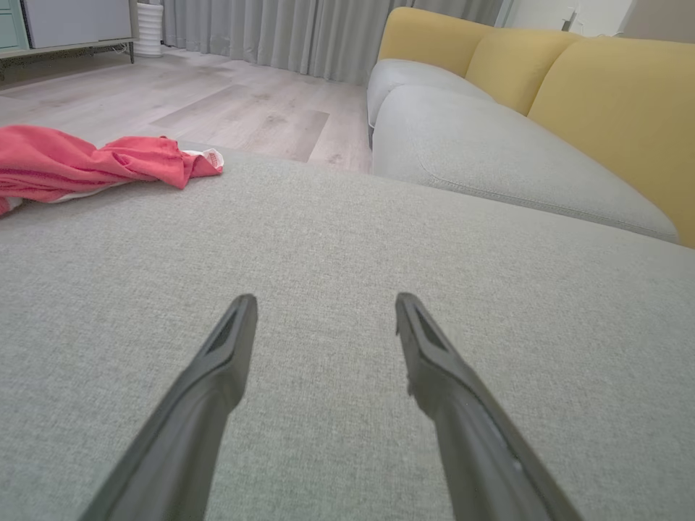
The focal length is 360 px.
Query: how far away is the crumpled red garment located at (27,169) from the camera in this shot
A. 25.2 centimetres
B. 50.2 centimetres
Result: A.
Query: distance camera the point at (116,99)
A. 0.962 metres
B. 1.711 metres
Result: B.
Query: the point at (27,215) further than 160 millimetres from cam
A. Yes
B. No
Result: A.
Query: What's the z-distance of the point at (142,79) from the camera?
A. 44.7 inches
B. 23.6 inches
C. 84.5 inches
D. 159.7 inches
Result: C.
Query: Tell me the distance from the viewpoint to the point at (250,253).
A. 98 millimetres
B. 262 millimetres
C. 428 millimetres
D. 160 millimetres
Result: B.
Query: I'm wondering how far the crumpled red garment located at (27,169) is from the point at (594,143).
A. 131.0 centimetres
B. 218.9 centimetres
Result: A.
